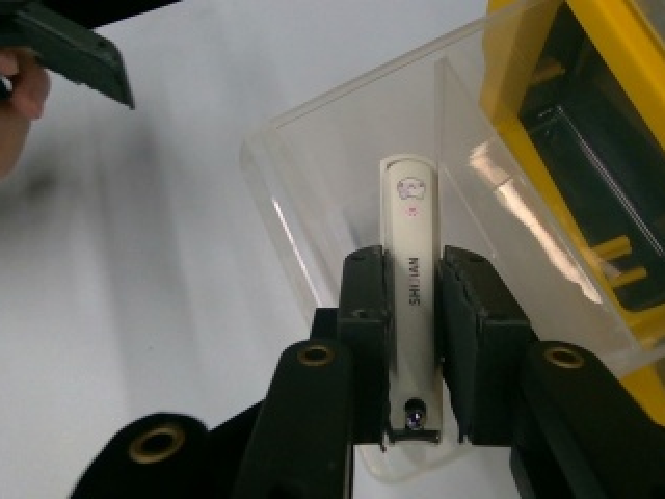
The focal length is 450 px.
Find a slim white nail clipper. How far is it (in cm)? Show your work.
Position in the image: (408, 173)
Endpoints: (408, 156), (414, 439)
Size in pixels = sqrt((414 - 408)**2 + (439 - 156)**2) = 283 px
Actual size ~ 5.5 cm
Distance = focal length * actual size / size in pixels = 450 * 5.5 / 283 = 8.7 cm
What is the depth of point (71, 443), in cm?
22.6
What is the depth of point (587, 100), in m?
0.208
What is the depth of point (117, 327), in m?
0.242
